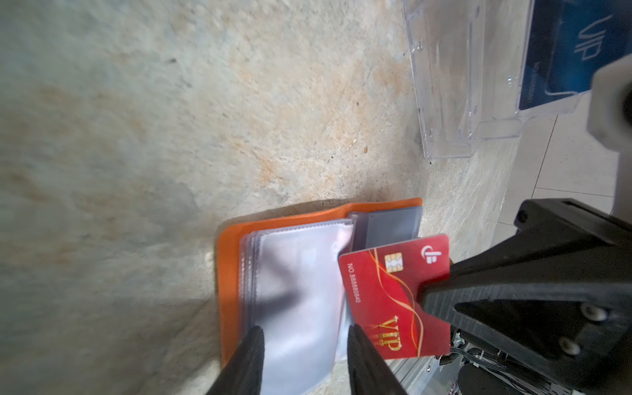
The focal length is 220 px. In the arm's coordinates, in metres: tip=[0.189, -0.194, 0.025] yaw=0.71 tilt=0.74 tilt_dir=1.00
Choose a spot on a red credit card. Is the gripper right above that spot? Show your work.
Red credit card: pixel (387, 272)
Where the gripper would land: (283, 320)
Offset right in the image ≈ 0.052 m
Offset up in the image ≈ 0.012 m
Image right, in the arm's axes = (cos(yaw), sin(yaw)) = (cos(0.71), sin(0.71)) = (0.758, 0.652)
Image up, in the arm's axes = (-sin(yaw), cos(yaw)) = (-0.652, 0.758)
Move = offset right · image right + offset up · image up = 0.052 · (0.758, 0.652) + 0.012 · (-0.652, 0.758) = (0.032, 0.043) m
New position = tip + move = (0.189, -0.194) + (0.032, 0.043) = (0.221, -0.151) m
Length of the move = √(0.032² + 0.043²) = 0.054 m
Lined up (within 0.02 m)? 0.054 ≥ 0.02, so no
